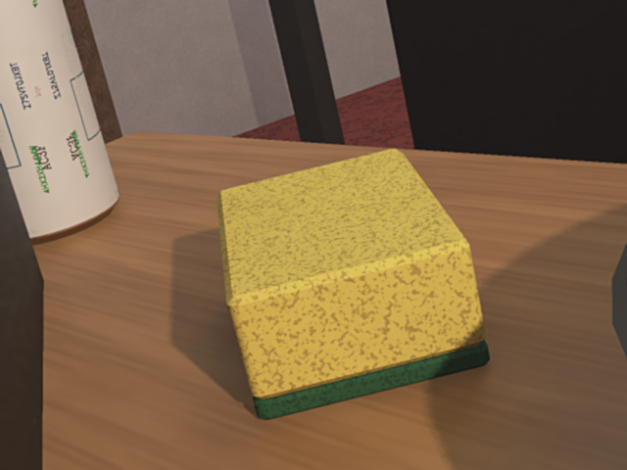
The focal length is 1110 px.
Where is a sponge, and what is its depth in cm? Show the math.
Pixel: (346, 284)
Edges: (228, 309), (470, 249)
Size in pixels = √((470 − 228)² + (309 − 249)²) = 249 px
True size ≈ 6.6 cm
Distance from the camera = focal length × true size ÷ size in pixels = 1110 × 6.6 ÷ 249 = 29.4 cm
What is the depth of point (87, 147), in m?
0.50
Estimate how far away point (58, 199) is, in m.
0.49
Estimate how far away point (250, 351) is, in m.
0.30
